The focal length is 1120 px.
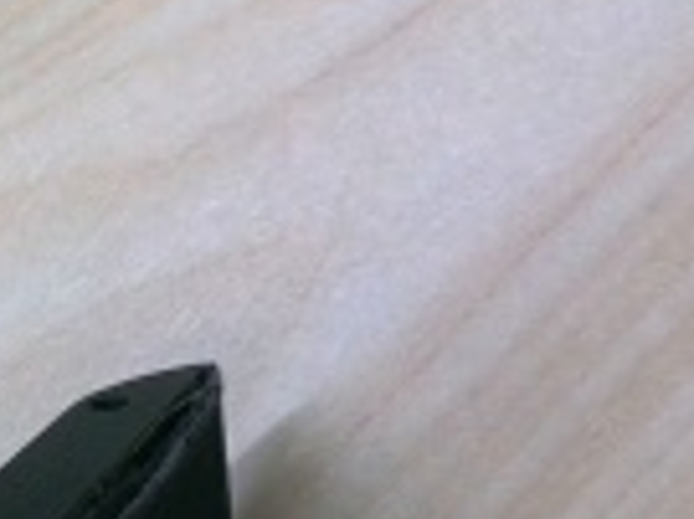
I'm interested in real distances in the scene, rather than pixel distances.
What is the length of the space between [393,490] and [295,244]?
2.7 centimetres

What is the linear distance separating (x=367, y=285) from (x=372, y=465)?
18 millimetres

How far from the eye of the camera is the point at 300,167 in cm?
11.9

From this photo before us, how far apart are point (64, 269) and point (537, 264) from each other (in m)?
0.05

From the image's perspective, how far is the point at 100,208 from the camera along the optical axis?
12.2 cm

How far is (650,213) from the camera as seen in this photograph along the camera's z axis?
0.11 metres

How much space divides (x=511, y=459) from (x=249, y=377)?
0.03 meters

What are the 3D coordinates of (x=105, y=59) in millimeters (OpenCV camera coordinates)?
(-24, -21, 127)

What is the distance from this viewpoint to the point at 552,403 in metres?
0.11

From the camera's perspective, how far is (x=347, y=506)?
0.11 meters

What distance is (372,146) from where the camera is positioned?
118 millimetres

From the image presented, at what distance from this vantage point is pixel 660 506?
4.00 inches

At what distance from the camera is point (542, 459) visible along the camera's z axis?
10.5 centimetres

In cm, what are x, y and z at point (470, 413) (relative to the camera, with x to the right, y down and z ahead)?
(1.2, 1.5, 10.8)

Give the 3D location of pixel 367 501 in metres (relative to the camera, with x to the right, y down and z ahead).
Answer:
(0.002, 0.023, 0.107)

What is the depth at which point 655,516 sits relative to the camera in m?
0.10
